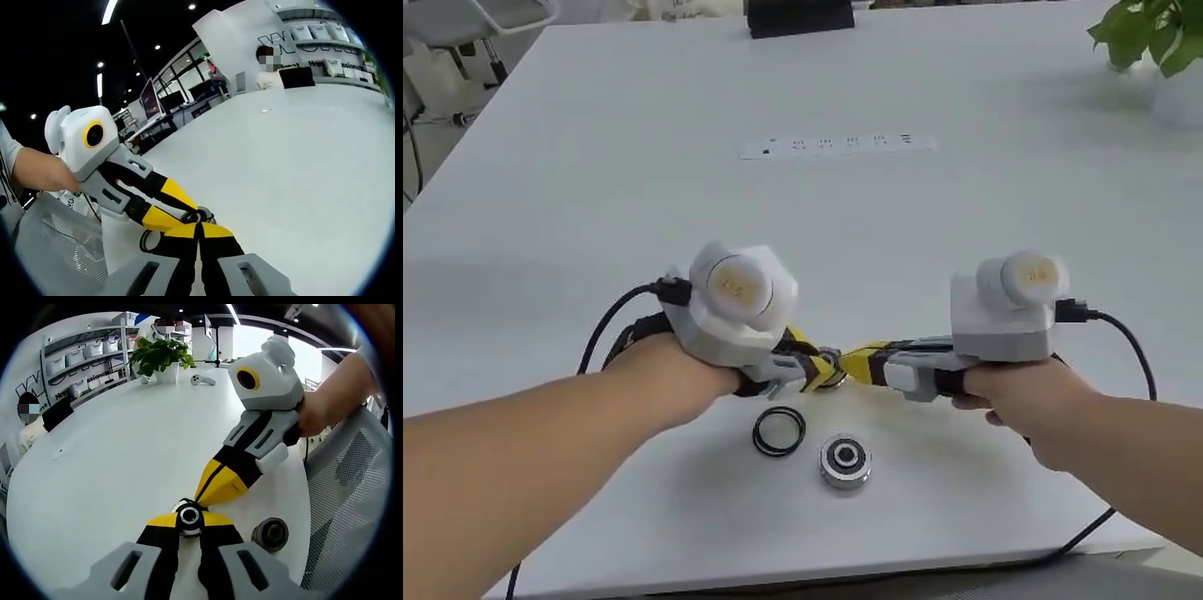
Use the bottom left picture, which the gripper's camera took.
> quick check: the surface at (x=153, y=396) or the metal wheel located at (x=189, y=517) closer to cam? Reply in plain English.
The metal wheel located at (x=189, y=517) is nearer the lens.
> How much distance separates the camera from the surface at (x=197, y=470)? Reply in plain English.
About 193 mm from the camera.
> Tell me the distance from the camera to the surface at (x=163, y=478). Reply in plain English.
It's about 182 mm away.
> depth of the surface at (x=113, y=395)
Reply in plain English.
The depth is 611 mm.
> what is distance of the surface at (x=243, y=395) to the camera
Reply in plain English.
The depth is 133 mm.
